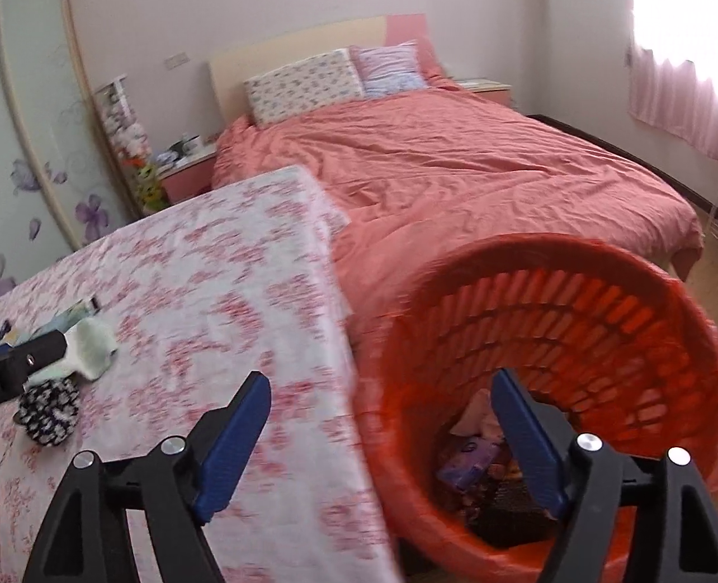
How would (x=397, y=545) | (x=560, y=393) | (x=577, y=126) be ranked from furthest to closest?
(x=577, y=126) > (x=560, y=393) > (x=397, y=545)

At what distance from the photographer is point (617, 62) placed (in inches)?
58.82

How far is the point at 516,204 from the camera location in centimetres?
74.3

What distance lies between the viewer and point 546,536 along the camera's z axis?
0.835 feet

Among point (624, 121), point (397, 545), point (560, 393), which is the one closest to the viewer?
point (397, 545)

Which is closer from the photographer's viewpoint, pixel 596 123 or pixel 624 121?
pixel 624 121

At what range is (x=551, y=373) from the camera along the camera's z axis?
0.35 m

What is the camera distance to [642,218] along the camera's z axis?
64.8cm

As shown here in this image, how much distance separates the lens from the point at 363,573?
0.12 meters

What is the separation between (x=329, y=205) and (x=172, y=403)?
0.40m

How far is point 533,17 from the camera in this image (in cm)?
193.3

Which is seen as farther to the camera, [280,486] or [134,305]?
[134,305]

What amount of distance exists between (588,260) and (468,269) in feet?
0.37

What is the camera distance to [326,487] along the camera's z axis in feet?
0.50

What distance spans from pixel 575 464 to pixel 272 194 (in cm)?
42.9

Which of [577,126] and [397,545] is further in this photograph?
[577,126]

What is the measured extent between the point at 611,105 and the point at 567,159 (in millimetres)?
1693

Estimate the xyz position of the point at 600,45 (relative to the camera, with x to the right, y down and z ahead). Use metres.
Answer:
(1.715, -1.795, 1.551)

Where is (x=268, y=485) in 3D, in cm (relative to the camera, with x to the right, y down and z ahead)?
(-4.9, 10.2, 15.7)

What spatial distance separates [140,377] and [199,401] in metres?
0.07

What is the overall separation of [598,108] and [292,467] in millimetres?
2922

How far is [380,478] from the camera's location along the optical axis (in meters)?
0.16

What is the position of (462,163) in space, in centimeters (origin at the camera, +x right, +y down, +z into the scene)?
(32.3, -40.4, 100.3)
